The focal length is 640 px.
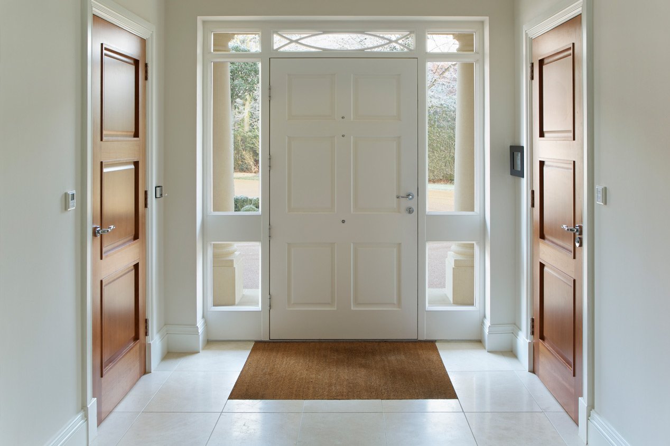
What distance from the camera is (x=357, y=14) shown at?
4547 millimetres

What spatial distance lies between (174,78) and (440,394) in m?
2.78

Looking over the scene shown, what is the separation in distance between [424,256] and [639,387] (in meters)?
2.25

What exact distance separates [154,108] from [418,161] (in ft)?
6.27

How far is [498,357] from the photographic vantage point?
449 centimetres

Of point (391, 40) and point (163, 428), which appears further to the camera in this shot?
point (391, 40)

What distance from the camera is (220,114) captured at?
15.6 ft

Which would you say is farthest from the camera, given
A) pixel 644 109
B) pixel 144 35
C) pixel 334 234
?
pixel 334 234

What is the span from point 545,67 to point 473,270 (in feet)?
5.35

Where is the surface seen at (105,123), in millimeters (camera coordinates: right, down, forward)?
(-1240, -535, 3451)

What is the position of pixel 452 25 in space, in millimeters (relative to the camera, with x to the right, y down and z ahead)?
(856, -1444, 4676)

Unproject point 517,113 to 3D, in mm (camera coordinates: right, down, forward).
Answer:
(1270, -763, 4445)

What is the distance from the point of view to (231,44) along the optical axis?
4711 millimetres

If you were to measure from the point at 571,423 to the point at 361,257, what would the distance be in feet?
6.34

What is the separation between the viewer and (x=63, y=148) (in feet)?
9.56

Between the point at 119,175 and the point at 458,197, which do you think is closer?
the point at 119,175

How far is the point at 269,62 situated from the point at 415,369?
7.93 ft

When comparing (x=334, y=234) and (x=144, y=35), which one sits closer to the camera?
(x=144, y=35)

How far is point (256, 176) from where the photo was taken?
188 inches

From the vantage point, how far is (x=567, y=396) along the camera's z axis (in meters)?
3.55

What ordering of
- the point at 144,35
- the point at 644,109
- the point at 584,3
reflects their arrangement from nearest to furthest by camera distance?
the point at 644,109, the point at 584,3, the point at 144,35

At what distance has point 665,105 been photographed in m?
2.42

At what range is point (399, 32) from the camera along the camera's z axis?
472 centimetres
